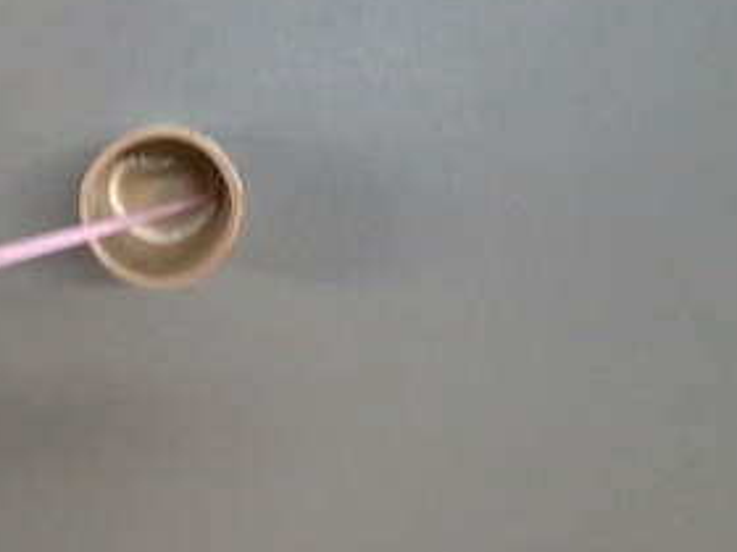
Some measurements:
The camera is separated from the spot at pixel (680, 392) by 0.69 m.
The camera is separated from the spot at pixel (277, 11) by 0.60 m.
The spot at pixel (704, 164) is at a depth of 0.67 m.
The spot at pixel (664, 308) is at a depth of 0.68 m.
